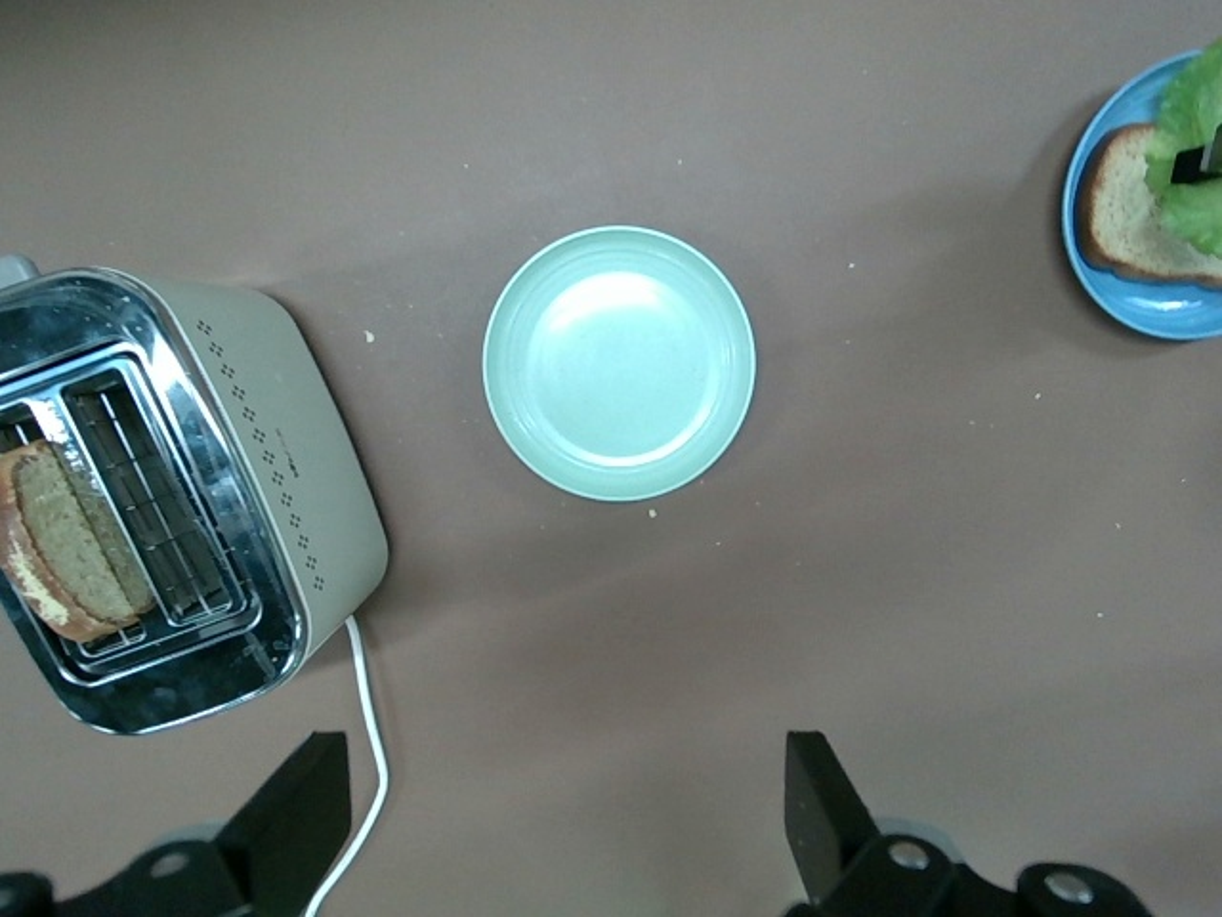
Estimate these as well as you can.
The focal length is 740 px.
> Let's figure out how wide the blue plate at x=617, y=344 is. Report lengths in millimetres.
Roughly 198mm
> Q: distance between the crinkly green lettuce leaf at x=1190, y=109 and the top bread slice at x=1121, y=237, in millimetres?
Roughly 91mm
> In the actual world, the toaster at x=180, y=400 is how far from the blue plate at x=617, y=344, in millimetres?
Roughly 289mm
